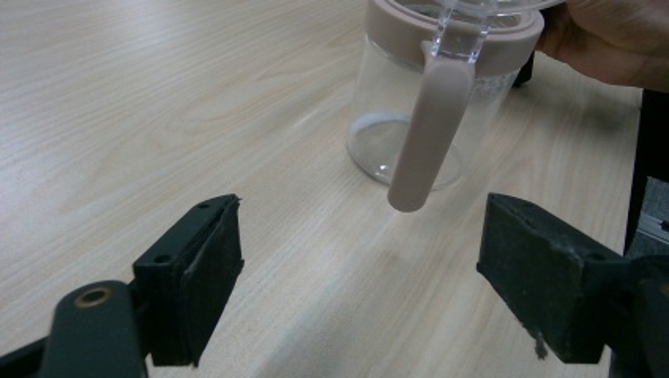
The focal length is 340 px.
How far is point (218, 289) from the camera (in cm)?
8.3
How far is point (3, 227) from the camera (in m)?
0.160
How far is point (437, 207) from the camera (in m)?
0.196
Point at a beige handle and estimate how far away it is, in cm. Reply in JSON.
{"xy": [447, 82], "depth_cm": 12.1}
